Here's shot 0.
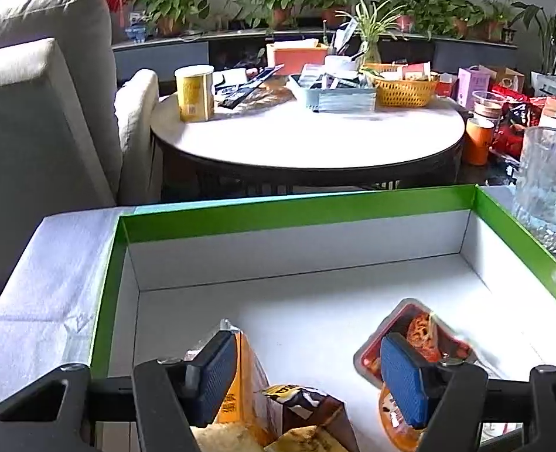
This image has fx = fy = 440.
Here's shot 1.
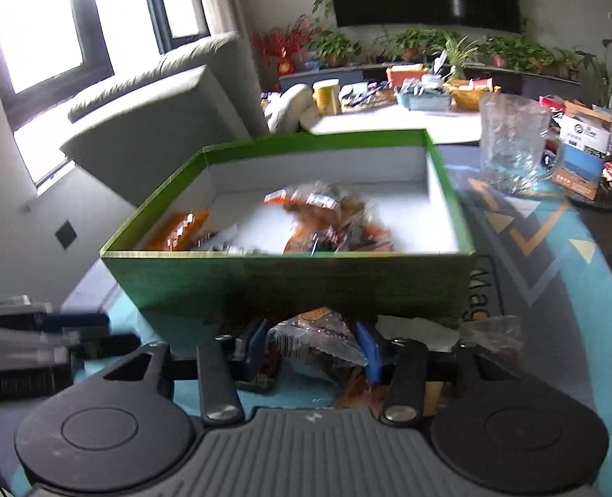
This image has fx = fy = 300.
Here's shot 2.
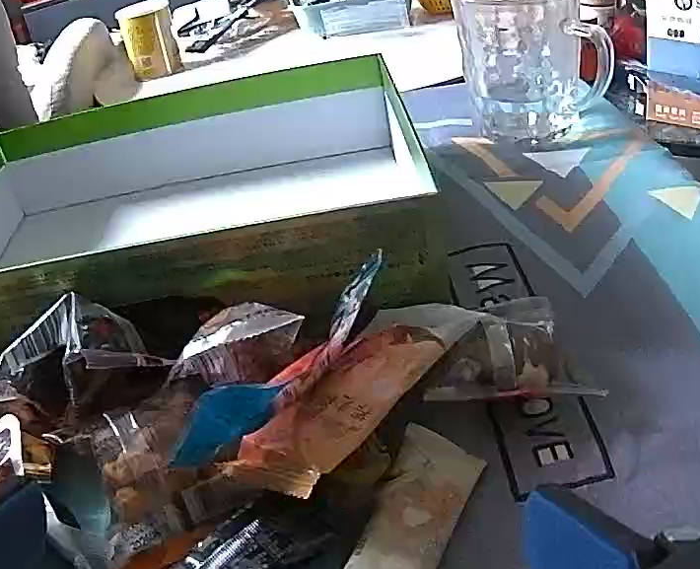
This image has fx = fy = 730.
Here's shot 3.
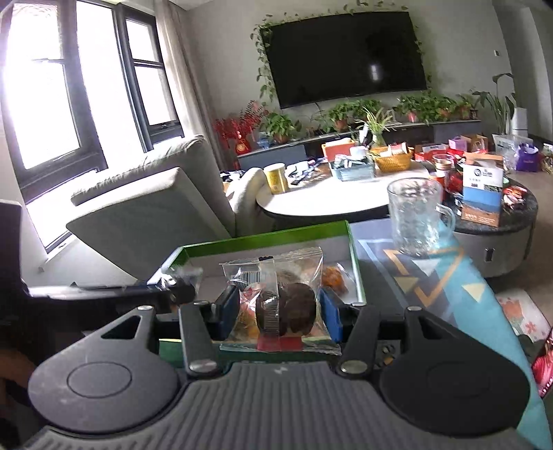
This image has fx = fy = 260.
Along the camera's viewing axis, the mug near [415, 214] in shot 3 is 0.31 m out.
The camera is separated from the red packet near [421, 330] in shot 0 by 0.25 m.
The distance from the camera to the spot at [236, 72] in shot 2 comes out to 1.01 m.
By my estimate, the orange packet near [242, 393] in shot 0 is 0.18 m from the camera.
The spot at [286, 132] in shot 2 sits 0.47 m from the camera.
